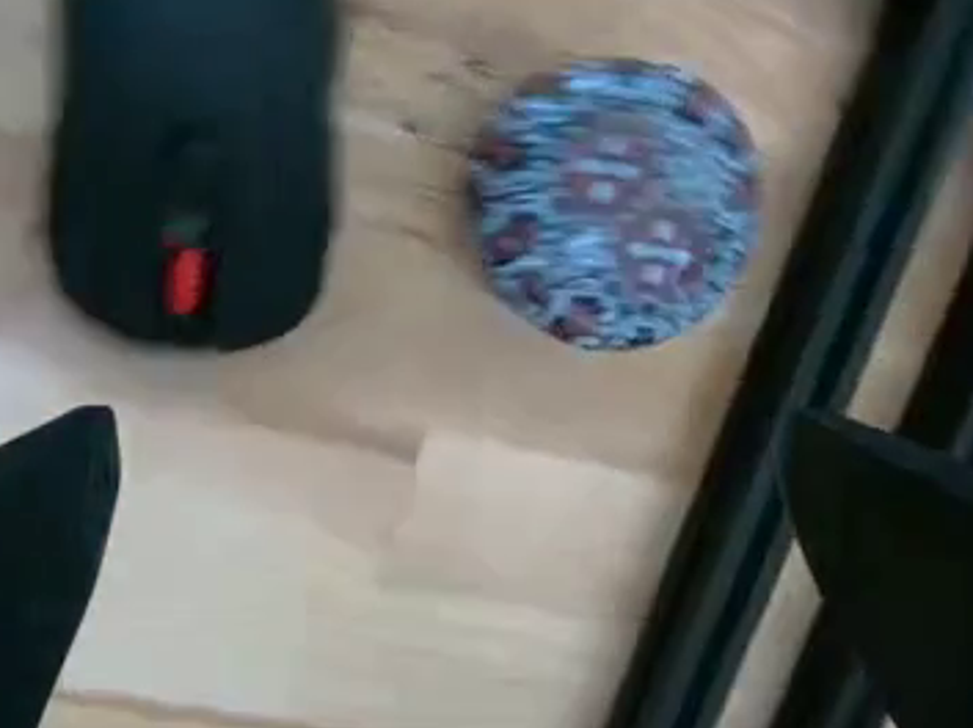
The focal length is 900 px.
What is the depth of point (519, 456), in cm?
24.3
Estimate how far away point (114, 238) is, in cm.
18.5
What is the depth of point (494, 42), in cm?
21.5
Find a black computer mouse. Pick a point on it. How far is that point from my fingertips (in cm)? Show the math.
Where the fingertips would meet: pixel (479, 455), depth: about 10.9 cm
Black computer mouse: pixel (191, 97), depth: about 17.5 cm
Ahead = object depth - fingertip depth = 17.5 - 10.9 = 6.6 cm
Right of the fingertips: about -5.0 cm
Down from the fingertips: about -5.8 cm
Straight-line distance = sqrt(ahead^2 + right^2 + down^2) = sqrt(6.6^2 + (-5.0)^2 + (-5.8)^2) = 10.1 cm
